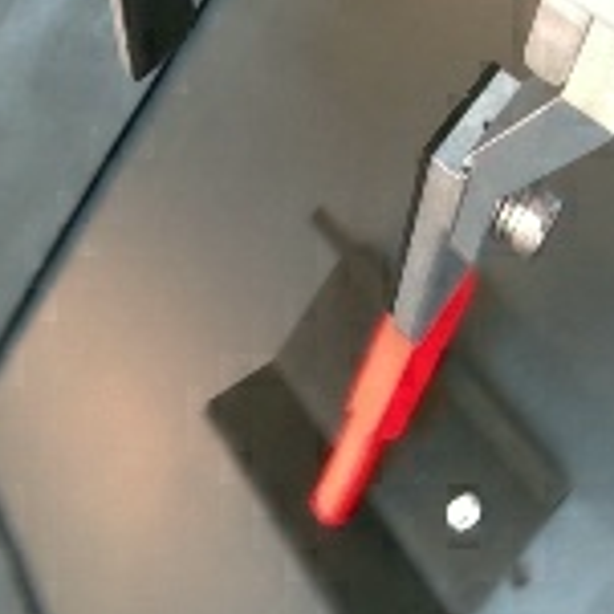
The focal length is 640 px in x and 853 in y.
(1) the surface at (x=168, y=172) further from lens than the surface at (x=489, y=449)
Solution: yes
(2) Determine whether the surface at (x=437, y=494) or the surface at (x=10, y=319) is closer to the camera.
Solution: The nearer one is the surface at (x=437, y=494).
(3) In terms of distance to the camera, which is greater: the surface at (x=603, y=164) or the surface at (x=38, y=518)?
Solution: It's the surface at (x=38, y=518).
